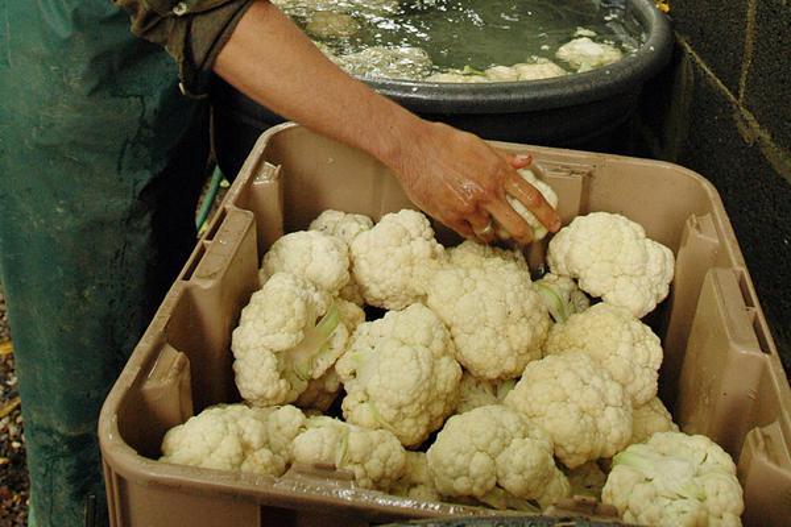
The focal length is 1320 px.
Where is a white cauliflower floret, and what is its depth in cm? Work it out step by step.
Pixel: (235, 439)
Edge pixels: (162, 445), (303, 428)
Size in pixels = √((303 − 162)² + (445 − 428)²) = 142 px
Physical size ≈ 13.0 cm
Distance from the camera = focal length × physical size ÷ size in pixels = 1320 × 13.0 ÷ 142 = 120.8 cm
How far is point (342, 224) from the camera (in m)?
1.525
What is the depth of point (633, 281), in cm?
145.6
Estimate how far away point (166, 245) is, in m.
1.724
